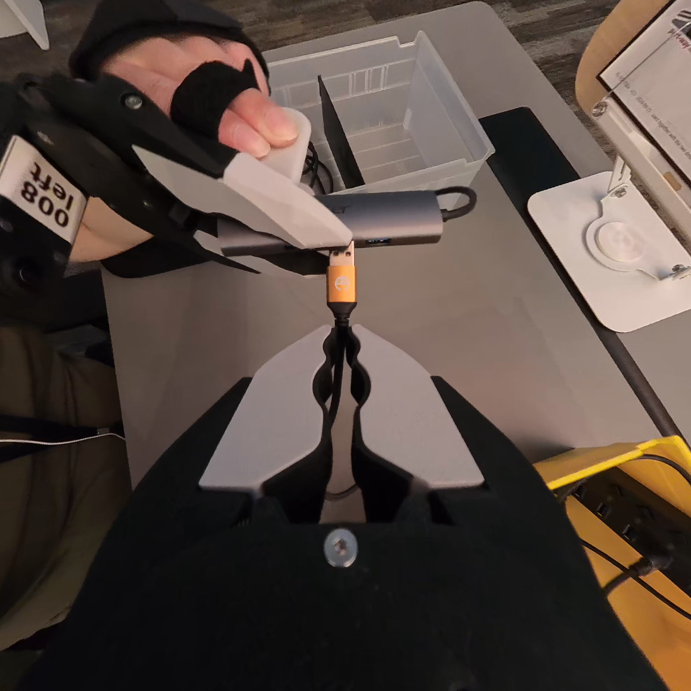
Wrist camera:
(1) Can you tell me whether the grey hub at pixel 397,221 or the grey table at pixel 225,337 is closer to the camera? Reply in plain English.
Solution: The grey hub, it seems.
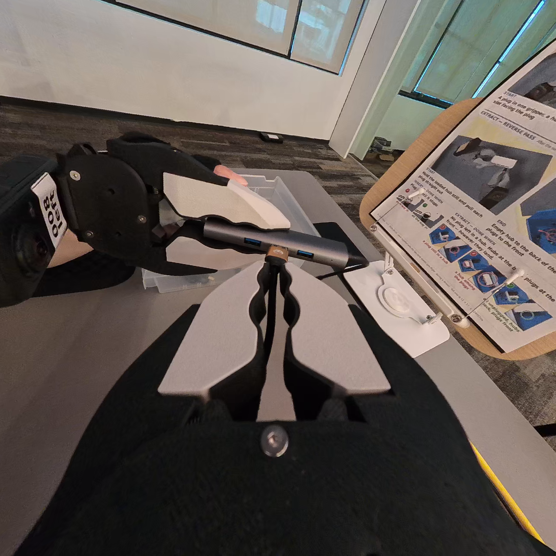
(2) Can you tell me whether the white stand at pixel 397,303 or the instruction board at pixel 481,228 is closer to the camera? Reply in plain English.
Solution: The instruction board, it seems.
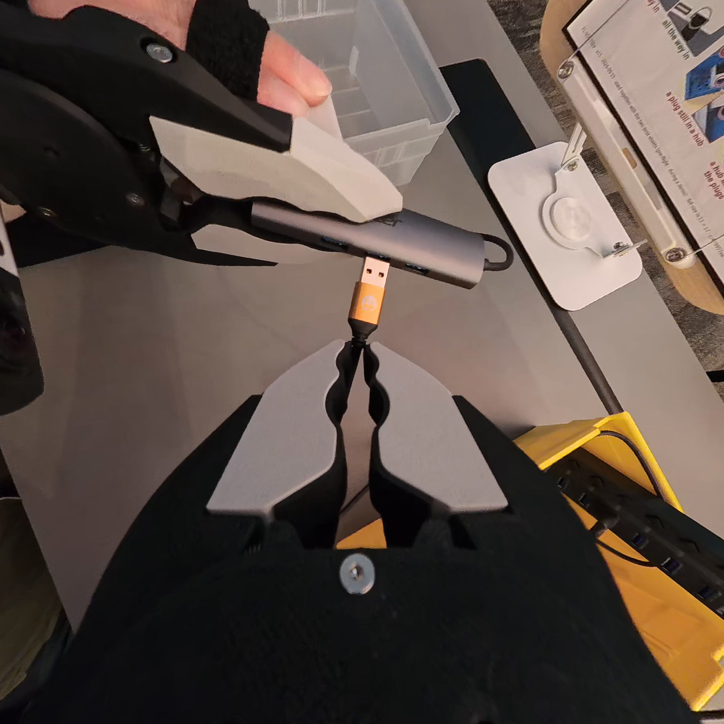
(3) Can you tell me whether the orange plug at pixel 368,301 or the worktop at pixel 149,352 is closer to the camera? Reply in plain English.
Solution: The orange plug, it seems.
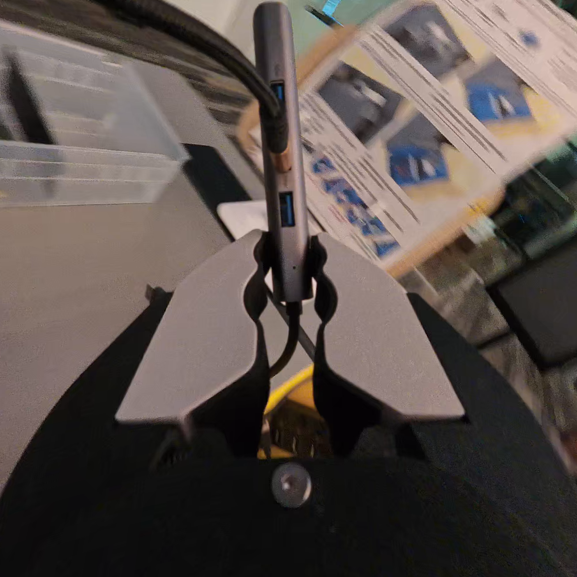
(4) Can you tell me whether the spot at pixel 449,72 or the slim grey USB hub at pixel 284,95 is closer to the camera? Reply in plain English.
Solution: The slim grey USB hub at pixel 284,95, it seems.
